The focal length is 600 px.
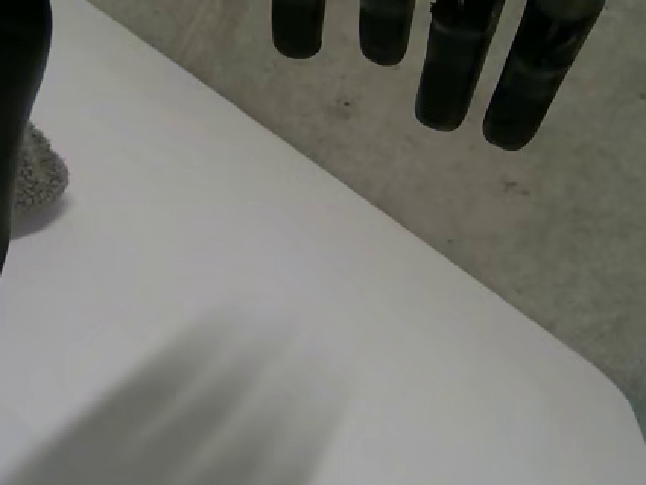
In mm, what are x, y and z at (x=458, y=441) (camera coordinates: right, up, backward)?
(87, -129, -391)

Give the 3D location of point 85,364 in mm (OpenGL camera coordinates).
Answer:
(-107, -55, -260)

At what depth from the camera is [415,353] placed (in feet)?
1.498

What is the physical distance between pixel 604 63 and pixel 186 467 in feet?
1.862

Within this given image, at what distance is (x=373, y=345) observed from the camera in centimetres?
42.8

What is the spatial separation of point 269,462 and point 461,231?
47.3 cm

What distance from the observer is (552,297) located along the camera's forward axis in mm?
692

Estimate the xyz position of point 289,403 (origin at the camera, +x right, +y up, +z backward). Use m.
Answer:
(-0.018, -0.087, -0.320)

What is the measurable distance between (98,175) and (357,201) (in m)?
0.354

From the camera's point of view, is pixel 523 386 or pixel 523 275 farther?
pixel 523 275

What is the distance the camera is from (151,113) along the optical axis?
54.7 centimetres

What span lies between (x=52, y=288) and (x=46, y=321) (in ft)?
0.080

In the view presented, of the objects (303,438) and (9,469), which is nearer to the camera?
(9,469)

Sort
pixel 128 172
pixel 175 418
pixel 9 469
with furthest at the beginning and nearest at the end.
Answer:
1. pixel 128 172
2. pixel 175 418
3. pixel 9 469

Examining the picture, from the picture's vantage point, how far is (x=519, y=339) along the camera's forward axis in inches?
24.41

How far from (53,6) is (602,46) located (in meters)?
0.575

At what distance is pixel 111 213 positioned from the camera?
0.367 m

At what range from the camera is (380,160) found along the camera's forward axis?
2.310 ft

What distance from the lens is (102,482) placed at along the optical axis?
8.70 inches

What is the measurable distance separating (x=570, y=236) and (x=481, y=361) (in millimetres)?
227

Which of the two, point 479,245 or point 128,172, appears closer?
point 128,172

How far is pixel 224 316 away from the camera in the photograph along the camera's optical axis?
34.7cm

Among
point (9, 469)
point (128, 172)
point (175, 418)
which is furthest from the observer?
point (128, 172)
